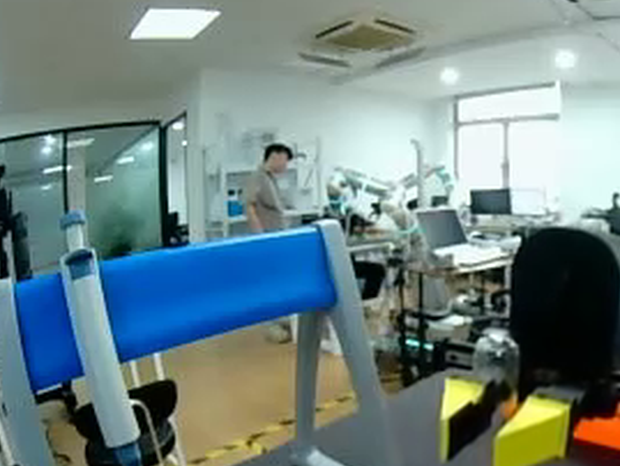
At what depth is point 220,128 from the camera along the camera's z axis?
4945 millimetres

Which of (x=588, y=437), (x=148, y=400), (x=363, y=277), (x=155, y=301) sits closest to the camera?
(x=155, y=301)

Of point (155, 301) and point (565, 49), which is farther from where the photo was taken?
point (565, 49)

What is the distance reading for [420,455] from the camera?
50.7cm

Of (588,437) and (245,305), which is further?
(588,437)

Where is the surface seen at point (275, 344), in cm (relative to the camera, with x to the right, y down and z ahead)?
(-28.5, 85.7, 380.4)

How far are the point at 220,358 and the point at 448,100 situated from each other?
4.67 metres

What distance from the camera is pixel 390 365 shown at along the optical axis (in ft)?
9.71

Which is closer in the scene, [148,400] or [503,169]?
[148,400]

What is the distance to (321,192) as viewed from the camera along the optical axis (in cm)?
549.9

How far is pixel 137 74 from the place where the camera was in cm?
478.6

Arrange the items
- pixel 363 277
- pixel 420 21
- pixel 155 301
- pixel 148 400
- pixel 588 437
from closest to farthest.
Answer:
pixel 155 301 → pixel 588 437 → pixel 148 400 → pixel 420 21 → pixel 363 277

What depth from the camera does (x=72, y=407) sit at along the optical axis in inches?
104.88

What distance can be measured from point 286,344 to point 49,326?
140.96 inches

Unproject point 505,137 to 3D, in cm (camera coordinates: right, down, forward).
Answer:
(237.8, -130.0, 583.8)

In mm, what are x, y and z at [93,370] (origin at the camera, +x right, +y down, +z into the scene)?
(-137, 71, 272)

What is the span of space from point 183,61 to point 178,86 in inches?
32.11

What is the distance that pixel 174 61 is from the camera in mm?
4571

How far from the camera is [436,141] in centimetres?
650.8

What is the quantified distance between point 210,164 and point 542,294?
4840 mm

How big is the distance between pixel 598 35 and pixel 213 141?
12.059ft

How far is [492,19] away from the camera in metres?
3.70

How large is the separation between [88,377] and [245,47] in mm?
4567
